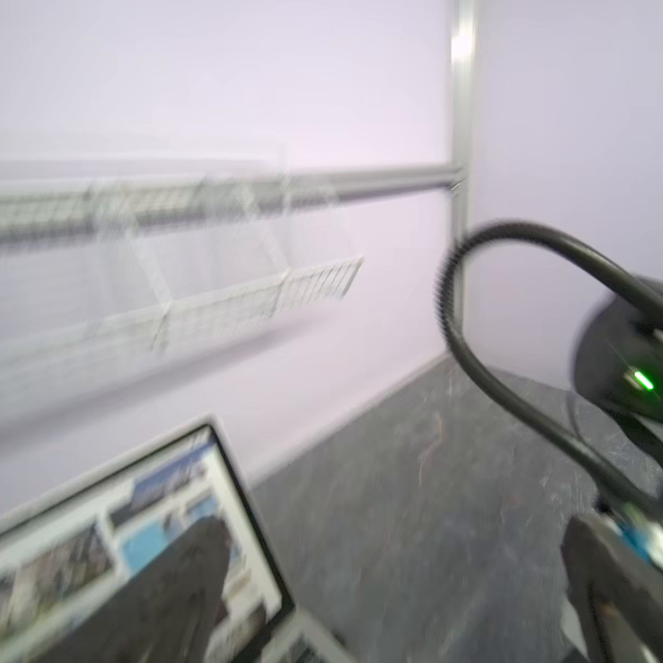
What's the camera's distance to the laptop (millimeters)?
Somewhere near 250 mm.
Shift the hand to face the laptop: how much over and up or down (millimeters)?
Jog 254 mm left and 172 mm down.
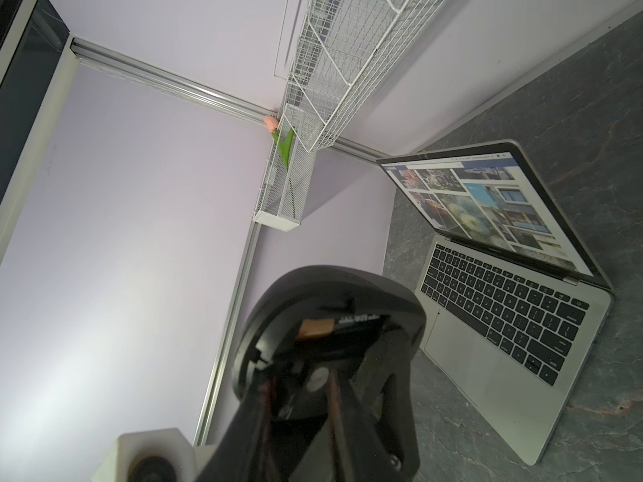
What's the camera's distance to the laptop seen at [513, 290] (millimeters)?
Somewhere near 392 mm.
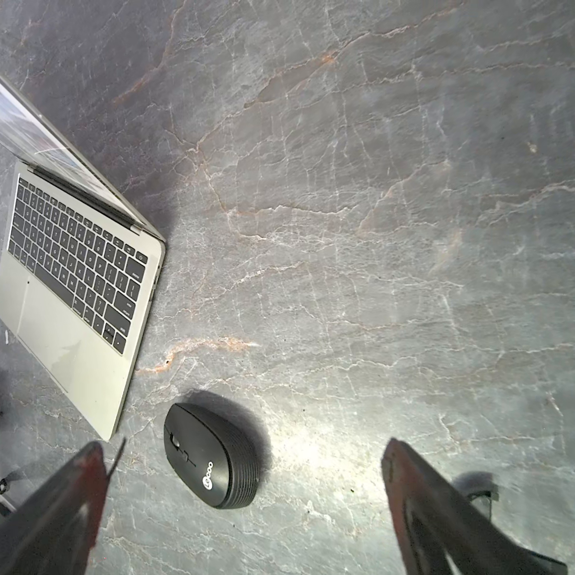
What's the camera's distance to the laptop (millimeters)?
Somewhere near 367 mm.
